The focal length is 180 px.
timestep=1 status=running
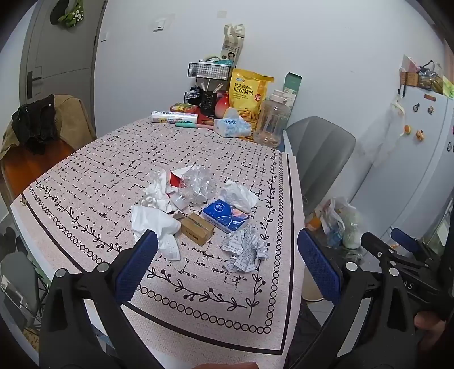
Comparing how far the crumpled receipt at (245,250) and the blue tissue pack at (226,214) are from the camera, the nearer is the crumpled receipt.
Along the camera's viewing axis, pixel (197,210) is 325 millimetres out.
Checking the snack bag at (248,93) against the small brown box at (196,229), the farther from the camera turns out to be the snack bag.
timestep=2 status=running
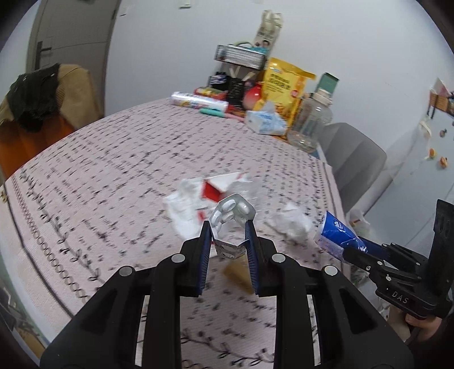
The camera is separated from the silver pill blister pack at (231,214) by 127 millimetres.
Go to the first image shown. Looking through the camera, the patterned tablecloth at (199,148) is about 544 millimetres away.
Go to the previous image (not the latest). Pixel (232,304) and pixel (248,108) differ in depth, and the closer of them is pixel (232,304).
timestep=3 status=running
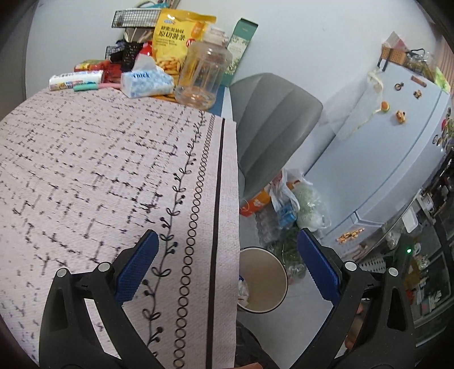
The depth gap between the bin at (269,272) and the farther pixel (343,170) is 241 millimetres.
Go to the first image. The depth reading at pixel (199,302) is 188 millimetres.
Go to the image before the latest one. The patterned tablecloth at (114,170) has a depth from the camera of 255 millimetres.
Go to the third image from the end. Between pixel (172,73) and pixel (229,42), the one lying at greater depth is pixel (172,73).
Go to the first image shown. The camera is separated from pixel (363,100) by 778 millimetres.
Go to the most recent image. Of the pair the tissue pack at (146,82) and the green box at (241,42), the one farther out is the green box.
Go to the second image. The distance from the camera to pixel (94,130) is 327 millimetres.
